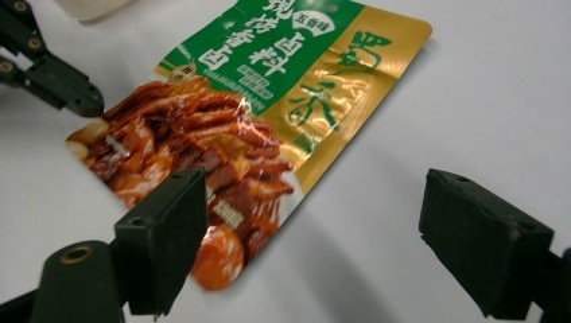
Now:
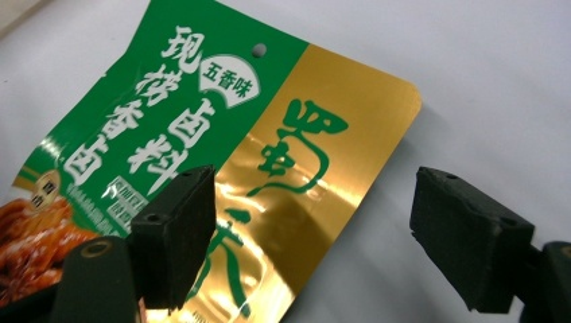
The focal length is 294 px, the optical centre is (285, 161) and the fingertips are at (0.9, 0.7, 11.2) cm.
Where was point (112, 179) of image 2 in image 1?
[239, 66]
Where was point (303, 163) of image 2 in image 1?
[365, 60]
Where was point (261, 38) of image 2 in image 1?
[334, 2]
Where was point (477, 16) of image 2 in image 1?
out of view
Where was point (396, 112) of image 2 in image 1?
[419, 35]
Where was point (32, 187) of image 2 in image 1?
[169, 74]
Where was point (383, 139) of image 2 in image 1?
[412, 46]
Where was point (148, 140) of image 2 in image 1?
[261, 48]
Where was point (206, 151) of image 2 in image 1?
[301, 57]
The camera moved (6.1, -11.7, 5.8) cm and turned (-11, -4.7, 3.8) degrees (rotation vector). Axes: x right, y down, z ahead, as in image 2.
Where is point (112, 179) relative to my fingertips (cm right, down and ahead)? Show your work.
Match in image 1: (239, 66)
Lens distortion: small
With the camera's turn undone = (239, 66) rotated by (11, 4.7, -3.8) degrees = (252, 3)
Shift in y = 3 − 179 = -176 px
Pixels from centre = 3 − 161 = -158 px
Depth = (focal length × move down − pixels from centre × move ahead) ÷ shift = (294 × (-11.7) − (-158) × 5.8) ÷ (-176) = (-3439.8 − (-916.4)) ÷ (-176) = -2523.4 ÷ (-176) = 14.3 cm
Right of the camera = (x − centre x) × depth ÷ focal length = (112 − 285) × 14.3 ÷ 294 = -8.4 cm
Down from the camera = (y − centre y) × depth ÷ focal length = (179 − 161) × 14.3 ÷ 294 = 0.9 cm
Offset = (right, down, depth) − fingertips = (-8.4, 0.9, 14.3) − (0.9, 0.7, 11.2) = (-9.3, 0.2, 3.1) cm
Between the fingers? no
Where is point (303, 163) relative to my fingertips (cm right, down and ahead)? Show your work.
Match in image 1: (365, 60)
Lens distortion: small
With the camera's turn undone = (365, 60) rotated by (11, 4.7, -3.8) degrees = (391, -19)
Shift in y = -19 − 163 = -182 px
Pixels from centre = -19 − 161 = -180 px
Depth = (focal length × move down − pixels from centre × move ahead) ÷ shift = (294 × (-11.7) − (-180) × 5.8) ÷ (-182) = (-3439.8 − (-1044)) ÷ (-182) = -2395.8 ÷ (-182) = 13.2 cm
Right of the camera = (x − centre x) × depth ÷ focal length = (303 − 285) × 13.2 ÷ 294 = 0.8 cm
Down from the camera = (y − centre y) × depth ÷ focal length = (163 − 161) × 13.2 ÷ 294 = 0.1 cm
Offset = (right, down, depth) − fingertips = (0.8, 0.1, 13.2) − (0.9, 0.7, 11.2) = (-0.1, -0.6, 2.0) cm
Between the fingers? no
